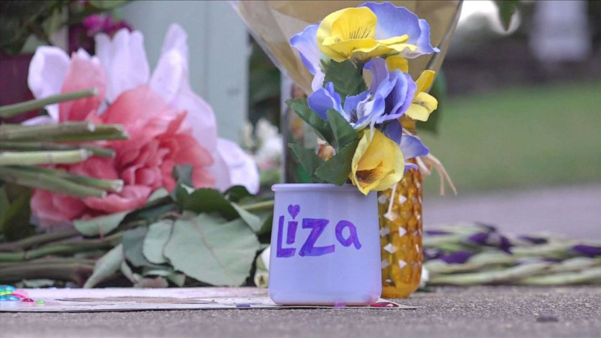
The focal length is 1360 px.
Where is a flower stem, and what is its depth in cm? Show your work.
Position in the image: (76, 178)
Endpoints: (11, 166), (122, 187)
Span in pixels = √((122 − 11)² + (187 − 166)²) = 113 px
Actual span ≈ 8.6 cm
Distance from the camera = focal length × actual span ÷ span in pixels = 1360 × 8.6 ÷ 113 = 103.5 cm
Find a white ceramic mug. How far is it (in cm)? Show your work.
Position in the image: (325, 246)
Endpoints: (314, 183), (333, 304)
Span in pixels = √((333 − 314)² + (304 − 183)²) = 122 px
Actual span ≈ 7.3 cm
Distance from the camera = focal length × actual span ÷ span in pixels = 1360 × 7.3 ÷ 122 = 81.4 cm
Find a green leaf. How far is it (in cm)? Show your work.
Position in the image: (212, 249)
Endpoints: (169, 239), (254, 258)
Span in pixels = √((254 − 169)² + (258 − 239)²) = 87 px
Actual span ≈ 6.3 cm
Distance from the camera = focal length × actual span ÷ span in pixels = 1360 × 6.3 ÷ 87 = 98.5 cm
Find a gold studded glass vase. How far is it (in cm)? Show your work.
Position in the image: (401, 236)
Endpoints: (398, 297), (409, 160)
Span in pixels = √((409 − 398)² + (297 − 160)²) = 137 px
Actual span ≈ 9.4 cm
Distance from the camera = focal length × actual span ÷ span in pixels = 1360 × 9.4 ÷ 137 = 93.3 cm
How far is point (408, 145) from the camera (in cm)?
83.1
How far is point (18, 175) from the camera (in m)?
1.025
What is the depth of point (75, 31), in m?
1.218
